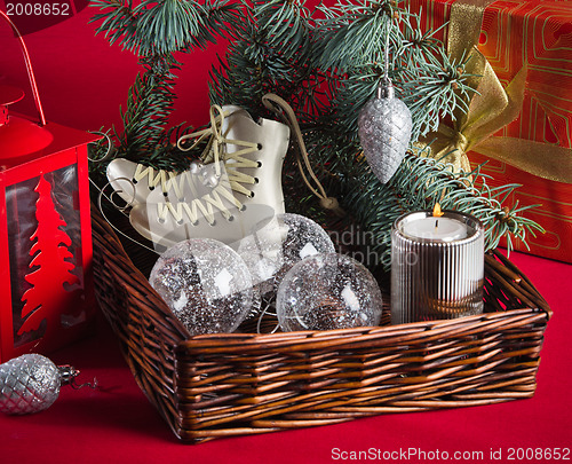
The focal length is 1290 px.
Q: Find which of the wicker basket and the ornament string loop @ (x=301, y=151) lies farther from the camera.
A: ornament string loop
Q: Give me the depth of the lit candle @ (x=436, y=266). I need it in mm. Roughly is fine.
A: 883
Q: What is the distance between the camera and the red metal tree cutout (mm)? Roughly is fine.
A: 946
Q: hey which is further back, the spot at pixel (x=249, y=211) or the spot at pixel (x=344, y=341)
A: spot at pixel (x=249, y=211)
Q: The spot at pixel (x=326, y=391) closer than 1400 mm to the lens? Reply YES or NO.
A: YES
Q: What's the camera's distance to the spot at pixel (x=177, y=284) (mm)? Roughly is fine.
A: 899
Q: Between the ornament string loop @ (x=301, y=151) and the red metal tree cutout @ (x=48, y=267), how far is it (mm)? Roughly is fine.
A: 223
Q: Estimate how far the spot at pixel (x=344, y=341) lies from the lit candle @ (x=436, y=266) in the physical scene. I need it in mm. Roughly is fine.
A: 90
